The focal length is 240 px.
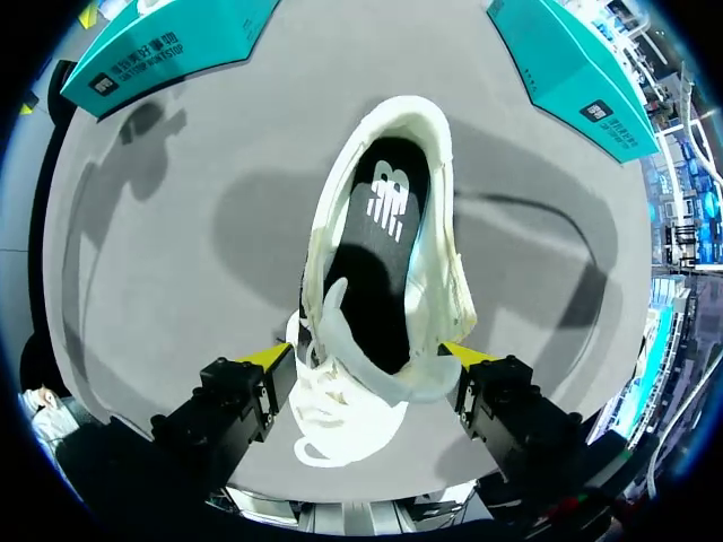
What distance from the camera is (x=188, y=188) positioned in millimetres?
195

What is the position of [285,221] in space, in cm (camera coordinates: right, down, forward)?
(-7.4, -3.5, 20.9)

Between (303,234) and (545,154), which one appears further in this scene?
(545,154)

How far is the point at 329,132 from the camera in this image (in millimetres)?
212

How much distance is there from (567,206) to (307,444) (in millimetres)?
459

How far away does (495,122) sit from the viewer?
9.20 inches

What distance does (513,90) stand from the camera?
23.9 centimetres

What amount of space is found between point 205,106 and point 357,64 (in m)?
0.191

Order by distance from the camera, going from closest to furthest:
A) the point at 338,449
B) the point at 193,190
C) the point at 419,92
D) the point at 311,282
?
the point at 311,282, the point at 338,449, the point at 193,190, the point at 419,92

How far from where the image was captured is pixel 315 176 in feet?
0.694

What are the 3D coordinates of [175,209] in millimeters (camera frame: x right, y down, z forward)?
(-206, -55, 194)

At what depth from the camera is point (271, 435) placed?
204mm

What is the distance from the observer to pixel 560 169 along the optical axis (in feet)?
0.811

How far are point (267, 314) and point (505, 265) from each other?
0.252 m

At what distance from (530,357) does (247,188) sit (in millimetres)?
384

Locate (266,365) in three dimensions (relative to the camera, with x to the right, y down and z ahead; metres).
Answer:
(-0.037, 0.039, 0.077)

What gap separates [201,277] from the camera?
19.8 centimetres

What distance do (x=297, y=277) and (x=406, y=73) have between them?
26.3 cm

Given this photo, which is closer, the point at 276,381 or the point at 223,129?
the point at 276,381

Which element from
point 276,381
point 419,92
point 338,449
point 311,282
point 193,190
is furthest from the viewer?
point 419,92

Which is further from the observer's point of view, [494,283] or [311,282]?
[494,283]

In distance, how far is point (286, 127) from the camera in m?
0.207

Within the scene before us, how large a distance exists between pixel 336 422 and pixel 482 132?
331 mm
